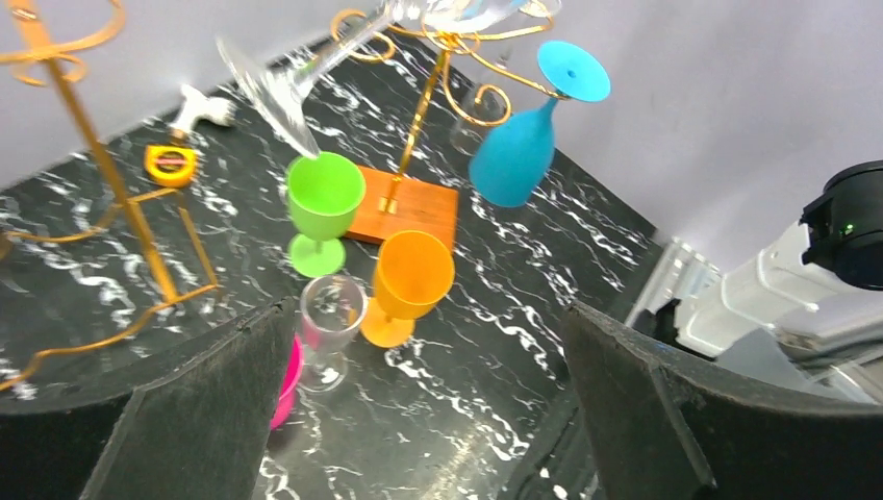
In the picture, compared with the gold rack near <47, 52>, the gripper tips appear lower.
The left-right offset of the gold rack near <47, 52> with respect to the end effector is 0.237 m to the left.
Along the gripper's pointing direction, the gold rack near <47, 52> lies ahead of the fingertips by 0.190 m.
